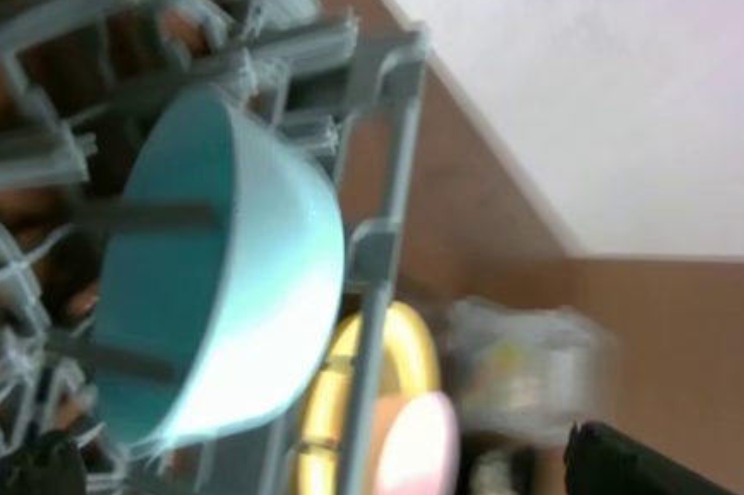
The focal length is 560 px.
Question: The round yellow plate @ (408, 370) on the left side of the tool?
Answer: no

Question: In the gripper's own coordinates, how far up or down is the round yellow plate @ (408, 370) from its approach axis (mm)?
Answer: down 229

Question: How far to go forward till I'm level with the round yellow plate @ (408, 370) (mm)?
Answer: 320

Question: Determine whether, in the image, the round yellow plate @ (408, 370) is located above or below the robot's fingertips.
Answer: above

